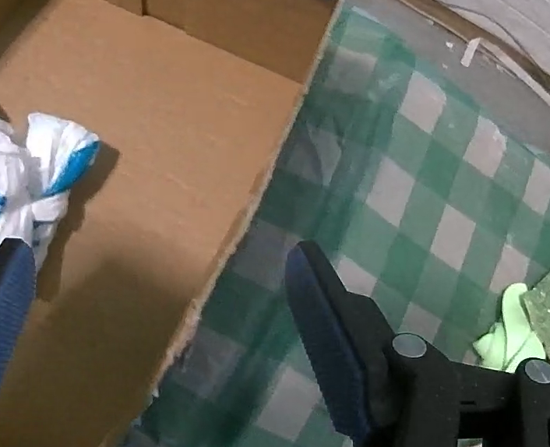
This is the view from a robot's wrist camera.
Quick check: how far is the lime-green cloth seen at 512,330 from point 151,241 in cm? Answer in JSON. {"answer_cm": 23.0}
How far away does the lime-green cloth seen at 512,330 sit from the point where this was shot in cm? Answer in JSON. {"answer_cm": 27.5}
Depth order question: does point 93,355 come after point 78,53 going away from the camera? Answer in JSON. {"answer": false}
Where along the depth axis is point 273,268, counting from the camera in cm? Answer in JSON. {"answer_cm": 27.2}
Report the depth value at point 80,148. Use cm. Answer in JSON. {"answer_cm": 24.2}
